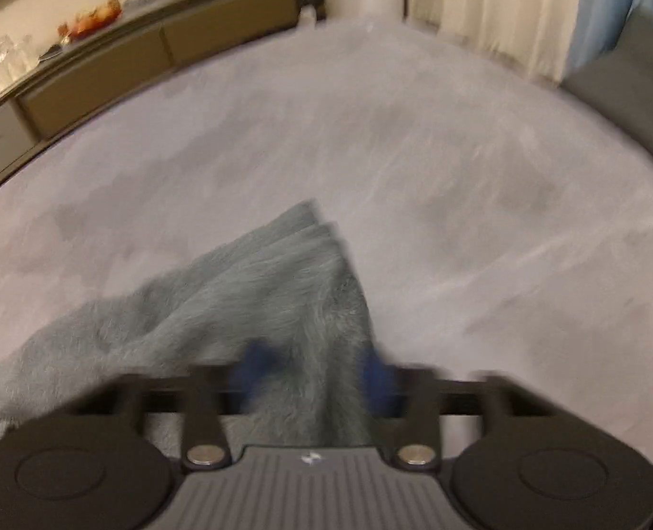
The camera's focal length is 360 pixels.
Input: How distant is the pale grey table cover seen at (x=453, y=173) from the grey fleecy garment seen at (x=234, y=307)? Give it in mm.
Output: Approx. 205 millimeters
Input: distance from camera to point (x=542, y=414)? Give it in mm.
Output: Approx. 75 millimeters
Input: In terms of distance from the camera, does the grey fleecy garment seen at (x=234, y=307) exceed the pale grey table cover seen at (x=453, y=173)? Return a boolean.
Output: False
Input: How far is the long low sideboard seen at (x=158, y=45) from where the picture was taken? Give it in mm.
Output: Approx. 957 millimeters
